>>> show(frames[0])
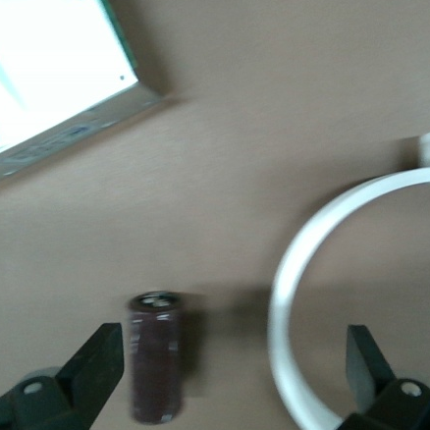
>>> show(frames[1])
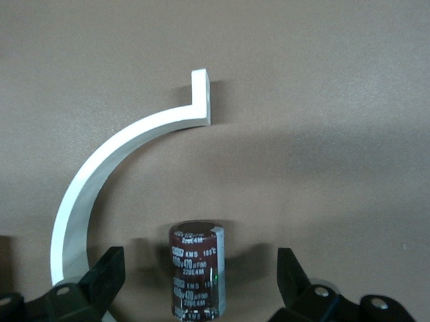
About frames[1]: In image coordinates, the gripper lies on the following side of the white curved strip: right.
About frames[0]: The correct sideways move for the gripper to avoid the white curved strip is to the left.
